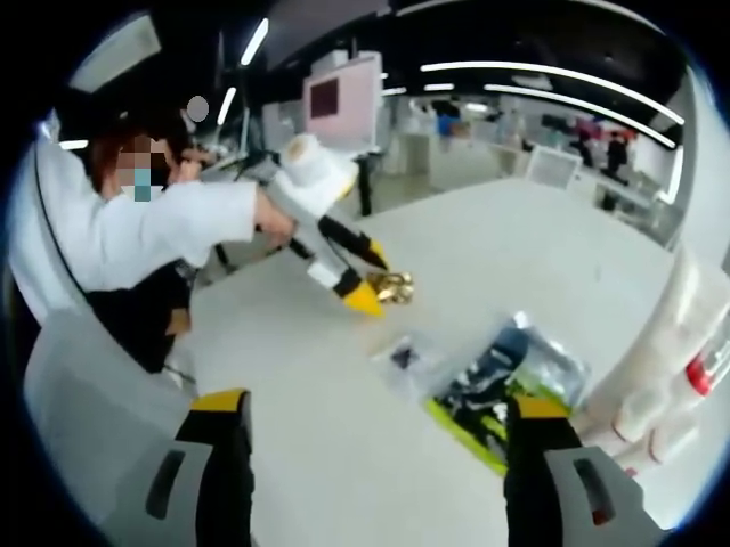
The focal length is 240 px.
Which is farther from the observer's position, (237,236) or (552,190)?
(552,190)

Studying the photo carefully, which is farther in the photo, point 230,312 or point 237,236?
point 230,312

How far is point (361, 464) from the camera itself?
0.491 feet

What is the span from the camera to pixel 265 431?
0.17 meters

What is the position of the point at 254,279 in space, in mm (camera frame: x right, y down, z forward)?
(-201, -7, 353)

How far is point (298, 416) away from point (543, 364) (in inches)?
9.58

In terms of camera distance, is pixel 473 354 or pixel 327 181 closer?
pixel 327 181

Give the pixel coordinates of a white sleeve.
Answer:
(160, 234)

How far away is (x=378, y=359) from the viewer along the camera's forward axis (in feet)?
0.76

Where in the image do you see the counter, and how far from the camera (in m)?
[514,251], 0.377 m

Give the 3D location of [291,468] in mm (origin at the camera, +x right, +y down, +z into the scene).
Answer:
(-71, 149, 144)

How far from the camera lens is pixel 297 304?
0.990ft

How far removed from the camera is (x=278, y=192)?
0.667 feet

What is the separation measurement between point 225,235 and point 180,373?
0.18 metres

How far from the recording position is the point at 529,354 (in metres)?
0.21

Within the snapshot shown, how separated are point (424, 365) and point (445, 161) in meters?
2.68

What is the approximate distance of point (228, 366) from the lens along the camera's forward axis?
22.4 centimetres

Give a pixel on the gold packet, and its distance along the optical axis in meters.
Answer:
[392, 288], 0.299 meters

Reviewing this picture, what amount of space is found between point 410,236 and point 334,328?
0.24 meters

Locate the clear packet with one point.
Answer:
(404, 357)

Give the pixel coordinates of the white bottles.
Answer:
[673, 352]

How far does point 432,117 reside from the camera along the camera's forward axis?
2365mm
